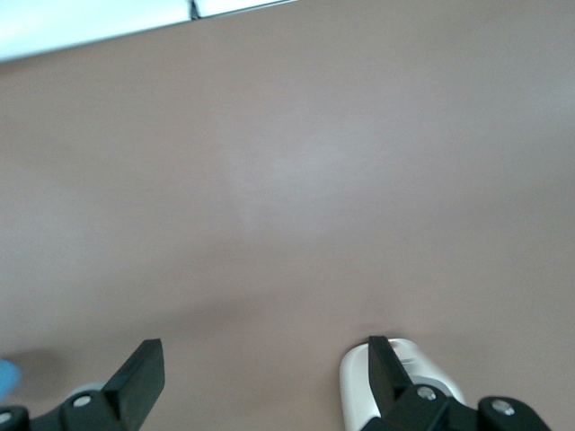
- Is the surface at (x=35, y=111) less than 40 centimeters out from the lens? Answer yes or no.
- No.
